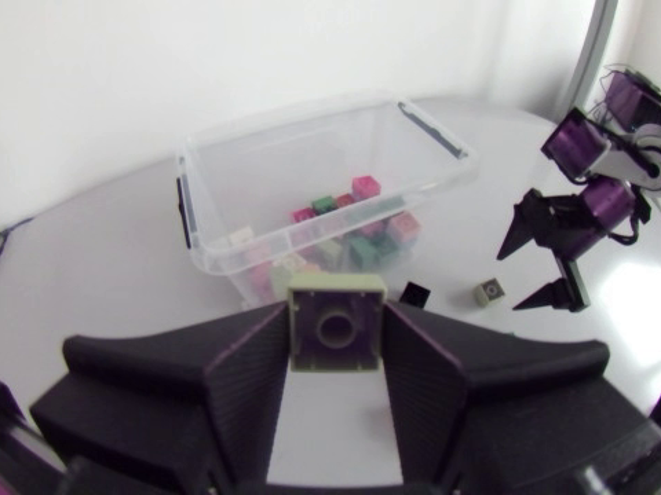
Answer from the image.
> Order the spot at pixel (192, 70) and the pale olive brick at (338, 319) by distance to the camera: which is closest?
The pale olive brick at (338, 319).
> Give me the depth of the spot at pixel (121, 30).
33.7 cm.
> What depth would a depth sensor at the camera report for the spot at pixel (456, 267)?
41.5 cm.
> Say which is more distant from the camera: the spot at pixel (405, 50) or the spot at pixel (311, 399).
The spot at pixel (405, 50).
